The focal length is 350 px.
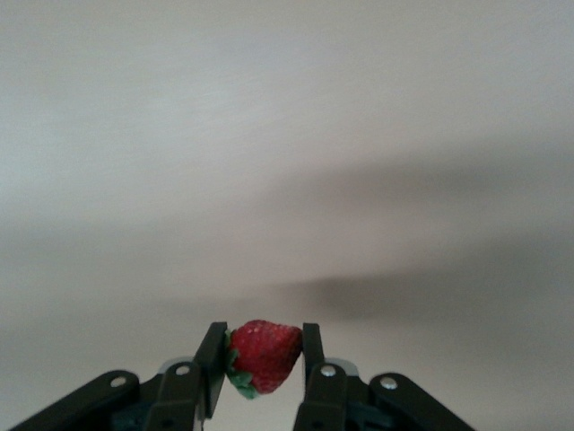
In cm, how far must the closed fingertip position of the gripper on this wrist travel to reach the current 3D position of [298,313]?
7.2

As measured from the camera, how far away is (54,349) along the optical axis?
270 mm

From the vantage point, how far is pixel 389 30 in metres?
0.19

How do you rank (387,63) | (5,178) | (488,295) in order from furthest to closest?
(5,178) → (488,295) → (387,63)

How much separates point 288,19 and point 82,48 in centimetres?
13.0

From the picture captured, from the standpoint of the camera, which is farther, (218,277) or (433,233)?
(218,277)

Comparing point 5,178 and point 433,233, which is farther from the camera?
point 5,178

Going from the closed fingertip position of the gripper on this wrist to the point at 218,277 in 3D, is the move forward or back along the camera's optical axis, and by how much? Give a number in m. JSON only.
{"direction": "forward", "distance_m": 0.073}

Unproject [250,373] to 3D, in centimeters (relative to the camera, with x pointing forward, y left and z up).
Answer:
(13.6, 1.5, -6.2)

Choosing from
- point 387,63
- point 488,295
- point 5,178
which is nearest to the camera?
point 387,63

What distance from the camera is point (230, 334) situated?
0.15 m

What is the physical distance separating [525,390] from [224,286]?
0.21m

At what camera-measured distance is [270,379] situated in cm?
13.7

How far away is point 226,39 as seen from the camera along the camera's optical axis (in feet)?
0.66

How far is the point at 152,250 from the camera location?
0.24 metres

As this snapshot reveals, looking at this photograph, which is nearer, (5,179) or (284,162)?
(284,162)

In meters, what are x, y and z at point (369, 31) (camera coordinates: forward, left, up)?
(0.191, -0.045, 0.102)

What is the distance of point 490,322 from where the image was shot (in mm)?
217

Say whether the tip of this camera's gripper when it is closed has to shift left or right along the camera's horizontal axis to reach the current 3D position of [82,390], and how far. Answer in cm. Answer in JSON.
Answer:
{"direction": "left", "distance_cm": 5.4}

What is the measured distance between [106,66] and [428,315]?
0.843 ft

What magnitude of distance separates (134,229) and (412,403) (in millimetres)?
203

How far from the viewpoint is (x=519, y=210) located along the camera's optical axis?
7.90 inches

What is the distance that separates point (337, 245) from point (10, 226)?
0.775ft

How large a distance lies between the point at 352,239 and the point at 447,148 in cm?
7.7

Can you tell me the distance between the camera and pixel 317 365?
0.12m

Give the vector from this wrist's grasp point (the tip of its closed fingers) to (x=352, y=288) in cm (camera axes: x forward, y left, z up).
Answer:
(6.1, -5.1, 1.3)

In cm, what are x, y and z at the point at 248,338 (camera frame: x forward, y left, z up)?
(13.9, 1.6, -4.9)
